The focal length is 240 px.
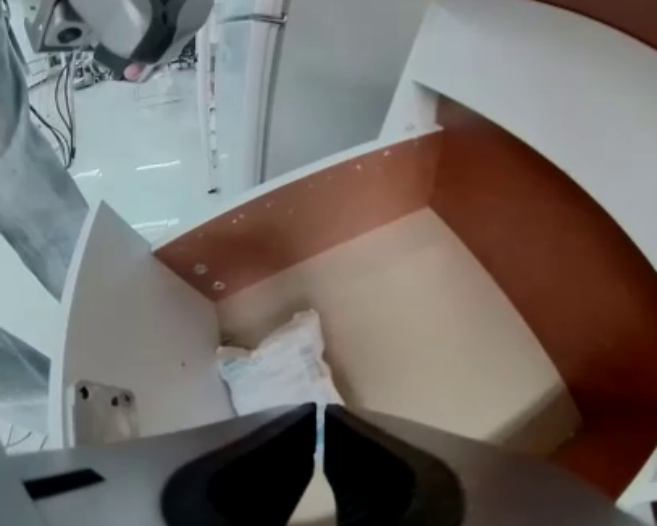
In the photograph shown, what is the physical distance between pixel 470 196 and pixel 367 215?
0.321ft

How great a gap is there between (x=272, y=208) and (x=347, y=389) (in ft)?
0.55

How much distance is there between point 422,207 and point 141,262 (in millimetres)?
269

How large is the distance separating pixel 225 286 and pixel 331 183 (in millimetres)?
139

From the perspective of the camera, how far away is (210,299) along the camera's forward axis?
23.1 cm

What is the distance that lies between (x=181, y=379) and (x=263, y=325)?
0.10 m

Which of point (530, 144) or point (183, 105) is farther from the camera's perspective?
point (183, 105)

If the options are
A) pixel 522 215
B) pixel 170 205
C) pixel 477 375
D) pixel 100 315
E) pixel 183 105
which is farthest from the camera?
pixel 170 205

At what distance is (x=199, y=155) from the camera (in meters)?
0.73

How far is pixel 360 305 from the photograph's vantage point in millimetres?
229

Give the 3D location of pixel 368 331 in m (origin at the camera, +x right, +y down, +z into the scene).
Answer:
(0.037, 0.063, 0.218)

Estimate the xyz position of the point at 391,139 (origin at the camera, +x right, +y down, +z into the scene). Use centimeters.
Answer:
(5.1, -10.1, 18.7)

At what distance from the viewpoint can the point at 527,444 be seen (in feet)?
0.48

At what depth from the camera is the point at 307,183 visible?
0.603 ft

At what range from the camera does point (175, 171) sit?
2.446ft

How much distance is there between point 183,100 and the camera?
1.982 feet

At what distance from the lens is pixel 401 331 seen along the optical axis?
21.4cm

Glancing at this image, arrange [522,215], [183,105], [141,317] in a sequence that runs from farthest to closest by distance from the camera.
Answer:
1. [183,105]
2. [522,215]
3. [141,317]

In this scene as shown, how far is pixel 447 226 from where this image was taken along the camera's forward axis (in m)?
0.25

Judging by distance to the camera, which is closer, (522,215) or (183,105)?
(522,215)

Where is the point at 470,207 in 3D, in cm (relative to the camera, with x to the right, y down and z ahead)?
(13.2, -5.4, 21.0)

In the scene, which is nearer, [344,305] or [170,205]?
[344,305]

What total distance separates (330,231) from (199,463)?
0.684 ft
